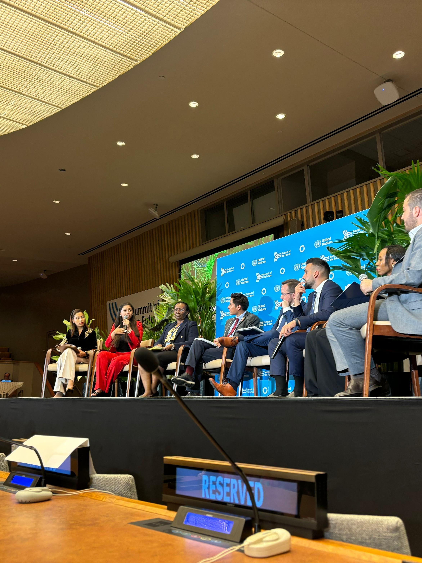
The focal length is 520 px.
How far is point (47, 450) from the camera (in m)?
1.68
